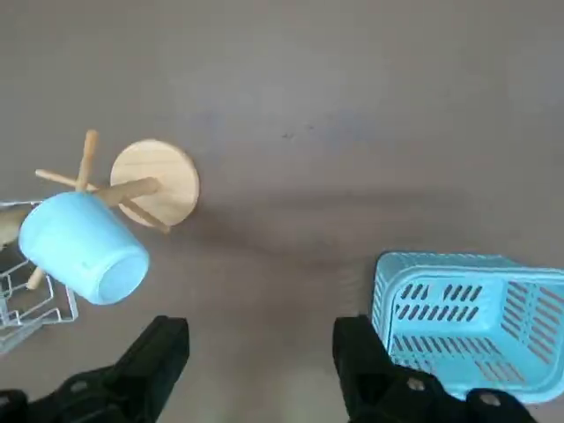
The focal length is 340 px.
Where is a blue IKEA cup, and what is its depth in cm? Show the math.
Location: (71, 235)
Endpoints: (36, 208), (138, 285)
Size in pixels = √((138 - 36)² + (285 - 208)²) = 128 px
Physical size ≈ 10.2 cm
Depth = focal length × physical size / size in pixels = 340 × 10.2 / 128 = 27.1 cm
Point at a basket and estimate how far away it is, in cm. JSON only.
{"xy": [472, 321], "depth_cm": 63.2}
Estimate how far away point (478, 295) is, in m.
0.622
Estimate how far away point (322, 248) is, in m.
0.606
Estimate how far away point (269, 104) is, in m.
0.554
